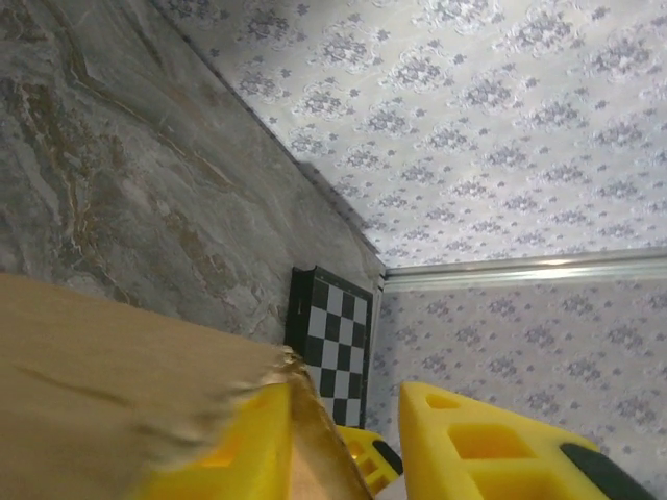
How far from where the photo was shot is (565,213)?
646mm

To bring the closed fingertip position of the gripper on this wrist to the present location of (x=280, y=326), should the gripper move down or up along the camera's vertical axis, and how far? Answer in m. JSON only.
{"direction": "down", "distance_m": 0.070}

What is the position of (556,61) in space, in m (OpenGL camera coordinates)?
(0.228, 0.198, -0.424)

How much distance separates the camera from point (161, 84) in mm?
433

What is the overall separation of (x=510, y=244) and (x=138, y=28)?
662 mm

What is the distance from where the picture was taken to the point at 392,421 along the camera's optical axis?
2.622 feet

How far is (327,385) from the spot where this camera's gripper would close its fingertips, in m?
0.514

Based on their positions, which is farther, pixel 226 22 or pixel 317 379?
pixel 317 379

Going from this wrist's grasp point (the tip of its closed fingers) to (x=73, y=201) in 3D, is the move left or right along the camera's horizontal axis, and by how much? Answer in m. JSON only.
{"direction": "left", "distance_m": 0.228}

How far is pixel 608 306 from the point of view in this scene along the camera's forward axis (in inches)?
27.91

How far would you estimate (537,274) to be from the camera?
0.778 m

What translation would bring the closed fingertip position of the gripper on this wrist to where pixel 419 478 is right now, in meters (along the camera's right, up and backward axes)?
(0.013, -0.005, 0.022)

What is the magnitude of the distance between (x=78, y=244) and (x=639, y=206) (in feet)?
2.364

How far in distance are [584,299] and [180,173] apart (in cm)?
70.2

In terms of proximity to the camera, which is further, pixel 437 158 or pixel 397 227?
pixel 397 227

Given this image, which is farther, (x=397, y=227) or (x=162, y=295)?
(x=397, y=227)

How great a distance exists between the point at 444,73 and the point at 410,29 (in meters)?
0.067

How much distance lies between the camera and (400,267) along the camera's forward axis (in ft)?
3.008

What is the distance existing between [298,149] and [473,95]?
26.1 cm

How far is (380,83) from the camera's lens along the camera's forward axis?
48.8 cm

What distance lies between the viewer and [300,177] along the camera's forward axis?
2.110 ft

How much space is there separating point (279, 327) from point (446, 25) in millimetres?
414

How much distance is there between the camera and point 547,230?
2.288ft

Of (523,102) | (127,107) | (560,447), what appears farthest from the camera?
(523,102)

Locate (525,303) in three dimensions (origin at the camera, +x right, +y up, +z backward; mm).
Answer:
(359, -102, -782)

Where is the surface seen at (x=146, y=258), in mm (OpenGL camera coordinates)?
(-190, -8, -402)

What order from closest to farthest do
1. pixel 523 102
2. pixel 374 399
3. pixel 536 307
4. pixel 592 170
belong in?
pixel 523 102 < pixel 592 170 < pixel 536 307 < pixel 374 399
